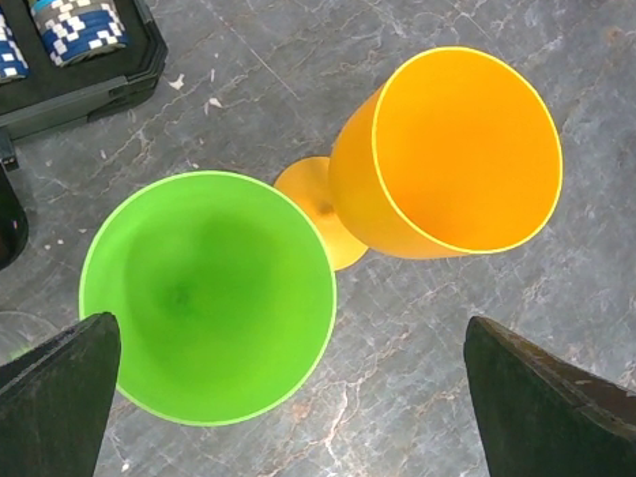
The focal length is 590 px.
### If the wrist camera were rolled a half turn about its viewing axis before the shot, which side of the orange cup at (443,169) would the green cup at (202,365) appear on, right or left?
right

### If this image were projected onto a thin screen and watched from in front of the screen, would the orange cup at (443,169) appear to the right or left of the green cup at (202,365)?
right

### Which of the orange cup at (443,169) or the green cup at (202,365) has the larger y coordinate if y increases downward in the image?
the green cup

